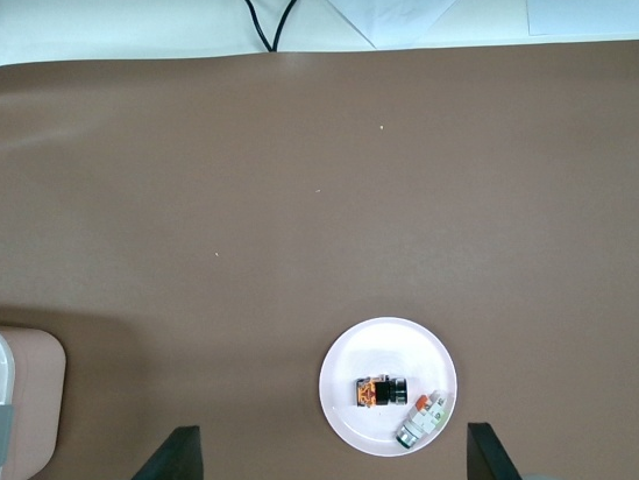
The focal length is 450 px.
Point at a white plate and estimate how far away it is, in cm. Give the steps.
Position in the image: (396, 347)
Edges: (366, 452), (409, 322)
Size in pixels = √((409 − 366)² + (452 − 322)²) = 137 px
Physical size ≈ 18.4 cm
Depth = focal length × physical size / size in pixels = 450 × 18.4 / 137 = 60.4 cm
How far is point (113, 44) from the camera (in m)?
0.66
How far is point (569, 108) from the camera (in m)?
0.65
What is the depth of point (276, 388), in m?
0.62
